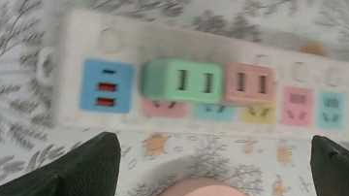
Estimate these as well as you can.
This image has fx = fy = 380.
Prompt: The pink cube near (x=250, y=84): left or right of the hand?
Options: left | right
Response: right

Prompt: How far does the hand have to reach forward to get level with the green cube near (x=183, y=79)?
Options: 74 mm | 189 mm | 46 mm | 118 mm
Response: 74 mm

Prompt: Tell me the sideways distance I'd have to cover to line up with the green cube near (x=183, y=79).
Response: left: 19 mm

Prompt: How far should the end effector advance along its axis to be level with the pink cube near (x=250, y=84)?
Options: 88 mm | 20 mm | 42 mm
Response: 88 mm

